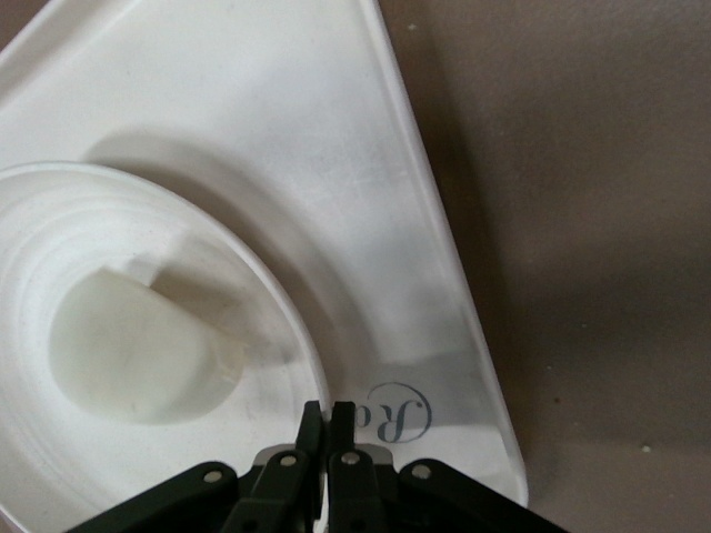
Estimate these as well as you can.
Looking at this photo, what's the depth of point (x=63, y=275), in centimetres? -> 18.4 centimetres
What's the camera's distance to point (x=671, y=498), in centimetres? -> 12.9 centimetres
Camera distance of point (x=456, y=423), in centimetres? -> 15.0 centimetres
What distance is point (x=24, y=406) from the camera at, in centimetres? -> 21.2 centimetres
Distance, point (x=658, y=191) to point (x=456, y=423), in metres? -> 0.095 metres
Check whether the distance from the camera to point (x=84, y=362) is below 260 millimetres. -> yes
